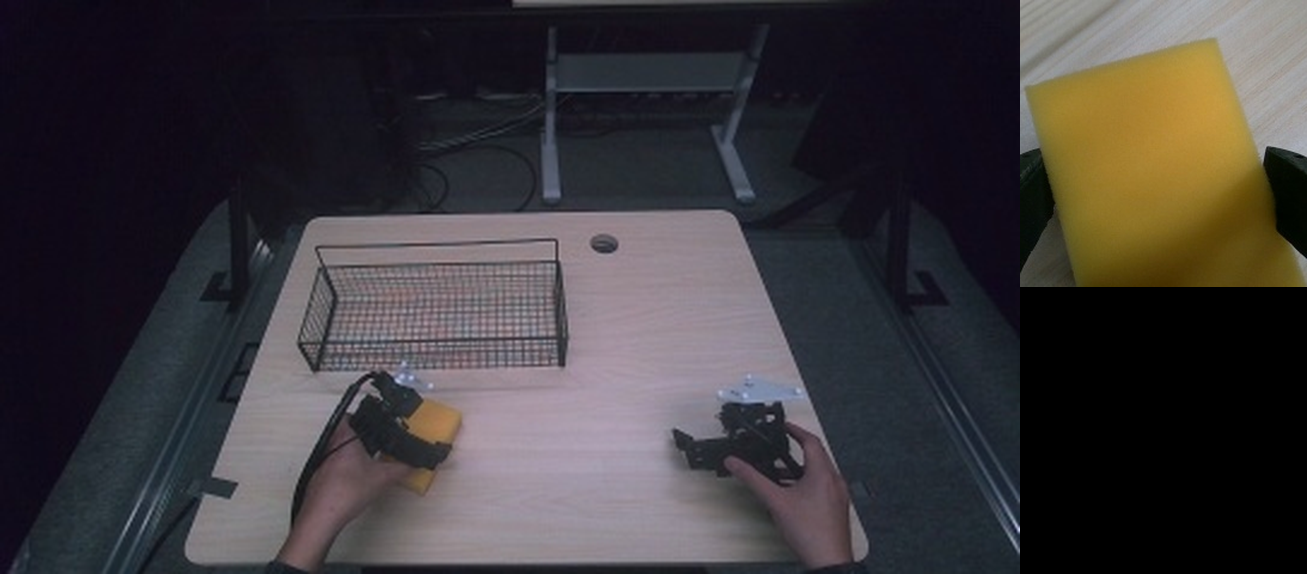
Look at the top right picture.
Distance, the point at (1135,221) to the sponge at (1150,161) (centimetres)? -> 1.8
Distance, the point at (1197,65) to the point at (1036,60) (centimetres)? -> 7.4
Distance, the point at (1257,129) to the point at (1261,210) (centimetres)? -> 5.4
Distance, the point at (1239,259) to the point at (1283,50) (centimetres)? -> 10.6
